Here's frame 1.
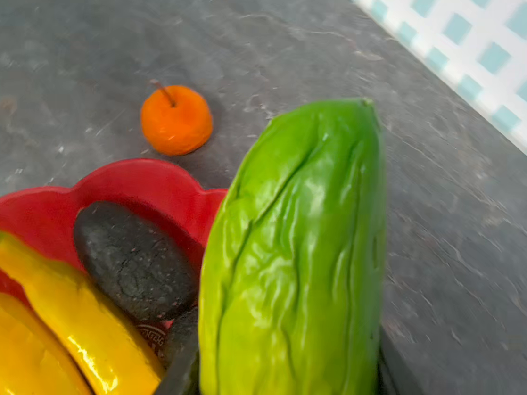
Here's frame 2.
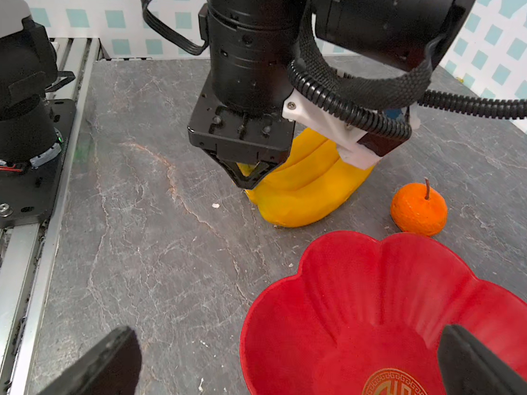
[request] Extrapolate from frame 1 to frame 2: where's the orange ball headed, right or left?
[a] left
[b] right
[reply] b
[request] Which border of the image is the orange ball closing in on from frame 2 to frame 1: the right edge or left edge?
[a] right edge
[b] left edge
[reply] b
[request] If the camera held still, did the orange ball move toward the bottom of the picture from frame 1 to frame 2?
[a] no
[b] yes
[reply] b
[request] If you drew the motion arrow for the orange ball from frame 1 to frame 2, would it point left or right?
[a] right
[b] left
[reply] a
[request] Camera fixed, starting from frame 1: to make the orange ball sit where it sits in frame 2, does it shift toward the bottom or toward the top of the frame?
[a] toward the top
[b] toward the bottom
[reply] b
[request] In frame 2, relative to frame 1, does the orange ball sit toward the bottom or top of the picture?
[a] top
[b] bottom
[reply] b
